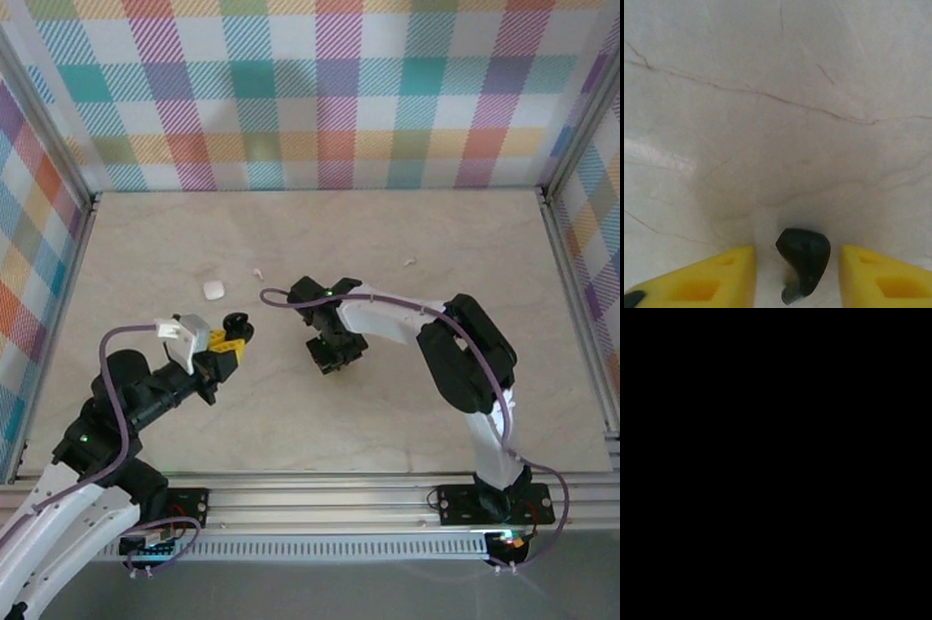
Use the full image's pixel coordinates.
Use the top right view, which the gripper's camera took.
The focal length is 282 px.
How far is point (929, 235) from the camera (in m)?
0.09
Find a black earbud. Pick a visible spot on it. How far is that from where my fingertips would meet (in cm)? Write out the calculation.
Where the fingertips would meet: at (797, 260), depth ≈ 9.3 cm
Black earbud: at (803, 261), depth ≈ 8.2 cm
Forward = object depth − fingertip depth = 8.2 − 9.3 = -1.1 cm
Right of the fingertips ≈ 0.2 cm
Down from the fingertips ≈ -0.4 cm
Total distance = √(forward² + right² + down²) = √((-1.1)² + 0.2² + (-0.4)²) = 1.2 cm
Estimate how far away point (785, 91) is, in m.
0.07
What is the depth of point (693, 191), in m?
0.08
